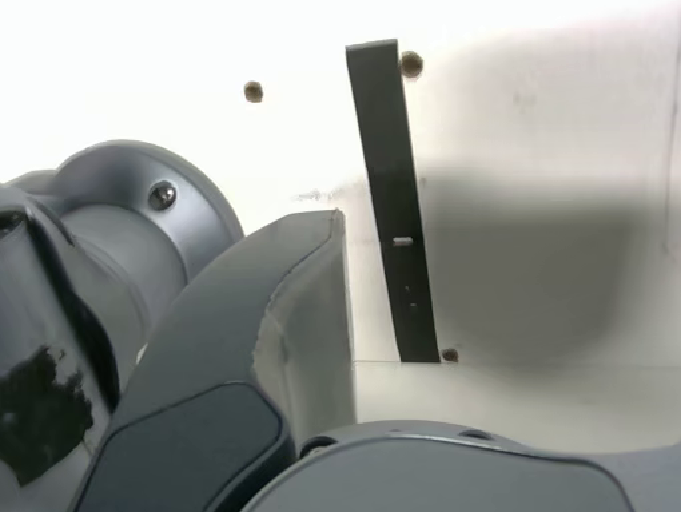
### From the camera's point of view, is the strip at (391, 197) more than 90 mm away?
yes

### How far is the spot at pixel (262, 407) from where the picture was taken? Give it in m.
0.070 m

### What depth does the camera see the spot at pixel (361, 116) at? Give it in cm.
20.7 cm

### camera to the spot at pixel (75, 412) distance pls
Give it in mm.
189 mm

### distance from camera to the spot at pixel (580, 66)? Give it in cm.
17.9 cm

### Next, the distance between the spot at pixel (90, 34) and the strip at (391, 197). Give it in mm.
144 mm

